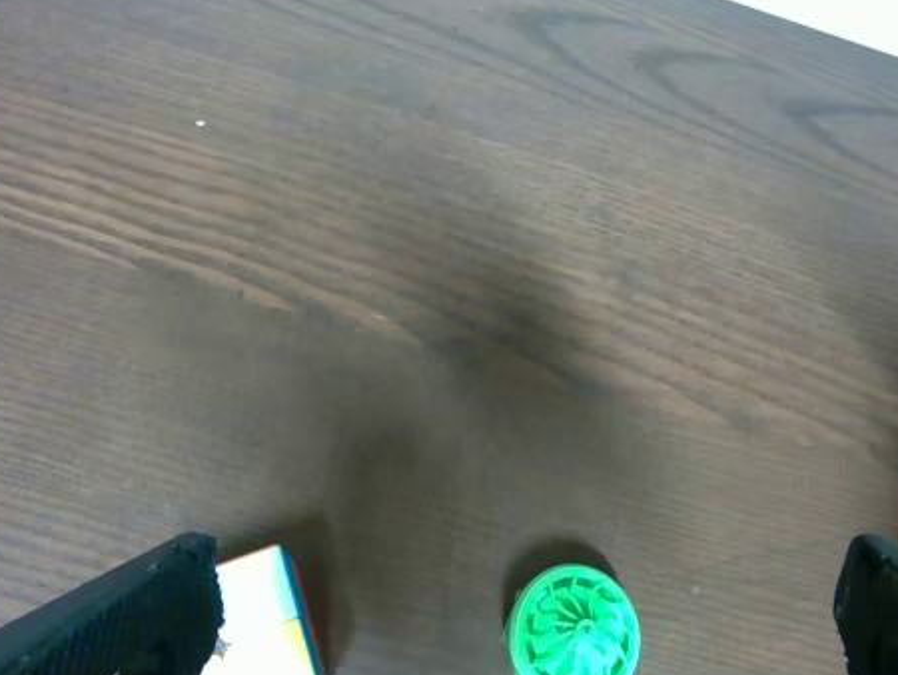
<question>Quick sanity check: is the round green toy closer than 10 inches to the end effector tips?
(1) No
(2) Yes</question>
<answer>2</answer>
